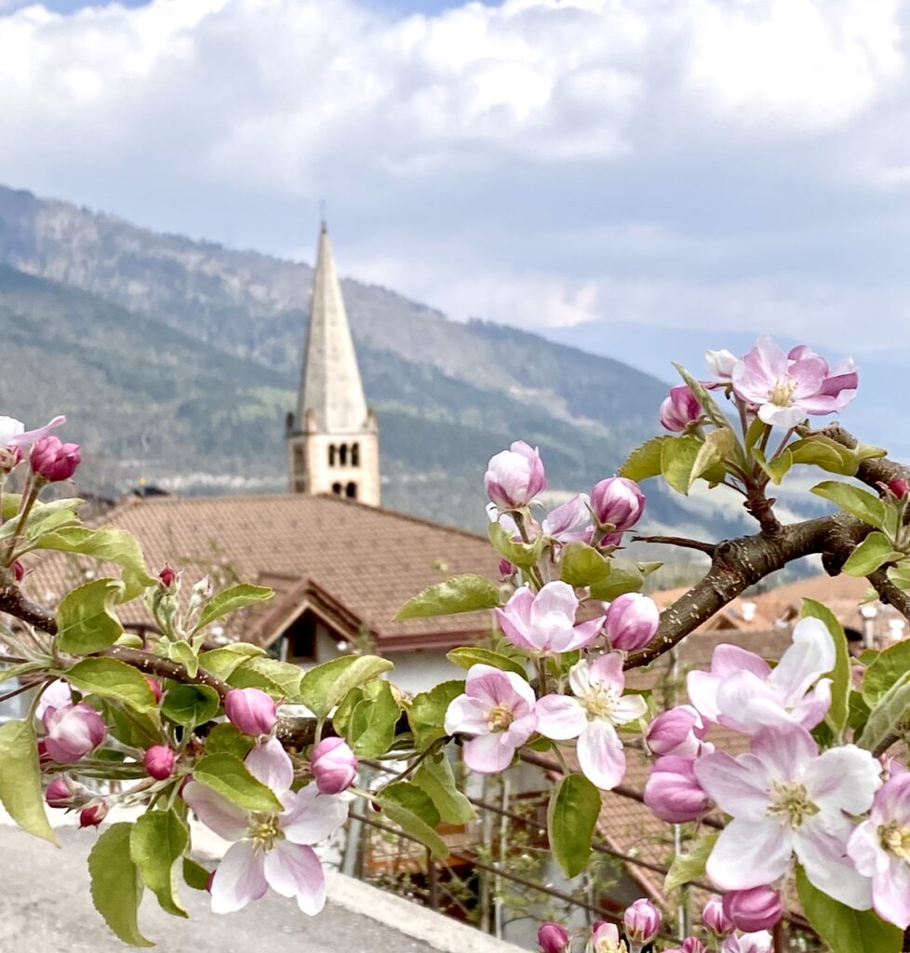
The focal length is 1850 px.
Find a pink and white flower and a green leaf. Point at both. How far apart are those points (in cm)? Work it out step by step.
Pink and white flower: pixel (789, 811), depth ≈ 46.3 cm
Green leaf: pixel (838, 664), depth ≈ 46.4 cm
Offset in the image plane ≈ 3.9 cm
Depth offset = 46.4 - 46.3 = 0.1 cm
Straight-line distance = √(offset in the image plane² + depth offset²) = √(3.9² + 0.1²) = 3.9 cm
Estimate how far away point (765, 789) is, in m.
0.463
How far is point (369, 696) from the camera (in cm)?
48.0
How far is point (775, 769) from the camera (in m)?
0.462
